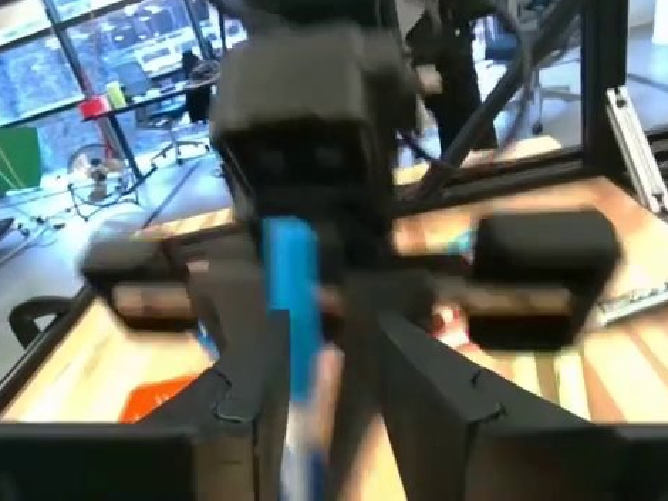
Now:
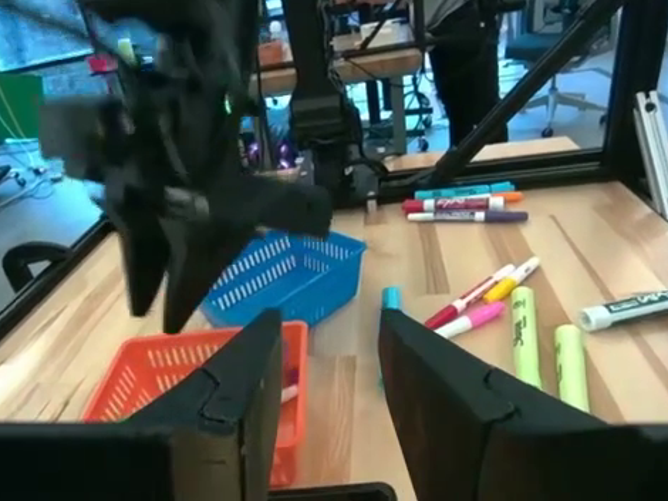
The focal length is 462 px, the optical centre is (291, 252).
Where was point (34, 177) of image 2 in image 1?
[37, 226]
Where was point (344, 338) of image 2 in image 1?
hidden
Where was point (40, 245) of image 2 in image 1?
[44, 300]
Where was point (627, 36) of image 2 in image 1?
[590, 36]
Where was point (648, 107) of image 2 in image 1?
[619, 103]
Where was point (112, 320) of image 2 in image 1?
[119, 368]
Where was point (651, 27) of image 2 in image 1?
[611, 28]
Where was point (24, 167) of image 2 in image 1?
[27, 217]
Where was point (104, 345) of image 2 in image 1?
[113, 393]
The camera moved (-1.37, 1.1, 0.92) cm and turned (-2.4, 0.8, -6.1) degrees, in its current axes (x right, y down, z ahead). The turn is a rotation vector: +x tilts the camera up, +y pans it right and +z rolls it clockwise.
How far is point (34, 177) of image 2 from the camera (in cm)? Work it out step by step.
In image 1: (37, 226)
Lens distortion: small
Without the rotation = (37, 226) rotated by (2.4, -0.8, 6.1) degrees = (33, 179)
Shift in y = 179 − 177 = 2 px, too small to triangulate
Estimated depth ≈ 414.2 cm
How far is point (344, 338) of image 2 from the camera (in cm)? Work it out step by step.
In image 1: hidden, so can't triangulate
Estimated depth ≈ 41.4 cm
